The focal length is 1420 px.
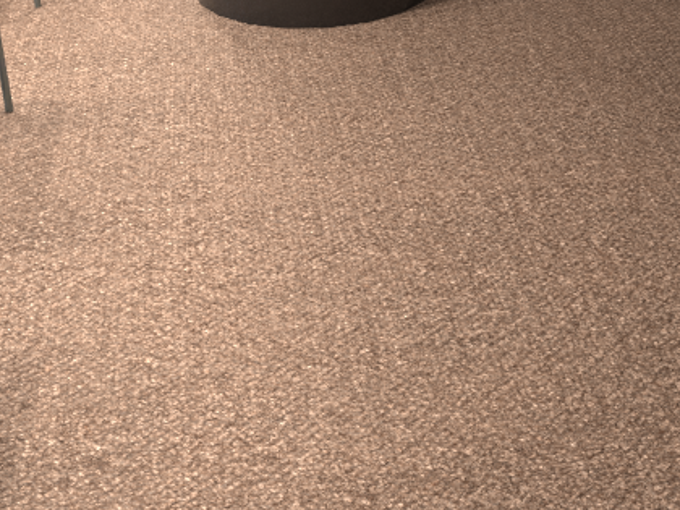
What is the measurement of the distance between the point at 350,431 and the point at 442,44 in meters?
1.73

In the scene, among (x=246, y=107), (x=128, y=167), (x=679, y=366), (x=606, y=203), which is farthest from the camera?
(x=246, y=107)

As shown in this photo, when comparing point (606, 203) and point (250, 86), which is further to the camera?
point (250, 86)

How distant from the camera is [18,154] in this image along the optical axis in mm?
3612

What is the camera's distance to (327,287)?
304cm

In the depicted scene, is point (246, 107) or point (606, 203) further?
point (246, 107)

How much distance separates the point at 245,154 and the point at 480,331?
3.05ft

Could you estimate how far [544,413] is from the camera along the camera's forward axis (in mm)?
2668

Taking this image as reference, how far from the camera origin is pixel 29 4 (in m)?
4.51

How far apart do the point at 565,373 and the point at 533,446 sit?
0.22 meters

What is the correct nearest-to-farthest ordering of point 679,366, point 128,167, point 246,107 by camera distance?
point 679,366 → point 128,167 → point 246,107

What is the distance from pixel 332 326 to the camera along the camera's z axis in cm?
292

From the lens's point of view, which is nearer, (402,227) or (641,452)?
(641,452)

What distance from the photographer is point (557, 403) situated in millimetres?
2689

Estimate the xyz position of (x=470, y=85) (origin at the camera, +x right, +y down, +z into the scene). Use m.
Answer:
(0.35, -0.45, 3.86)

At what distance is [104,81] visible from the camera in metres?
3.97

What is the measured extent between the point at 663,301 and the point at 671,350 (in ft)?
0.54

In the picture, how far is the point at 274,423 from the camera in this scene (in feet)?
8.78

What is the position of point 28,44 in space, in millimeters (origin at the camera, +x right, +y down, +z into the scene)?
(-929, -614, 4223)

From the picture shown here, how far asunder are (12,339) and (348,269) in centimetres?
70

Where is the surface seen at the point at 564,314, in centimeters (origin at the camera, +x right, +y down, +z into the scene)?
(45, 11, 292)

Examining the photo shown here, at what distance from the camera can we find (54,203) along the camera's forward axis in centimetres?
339

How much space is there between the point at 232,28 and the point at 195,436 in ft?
6.21
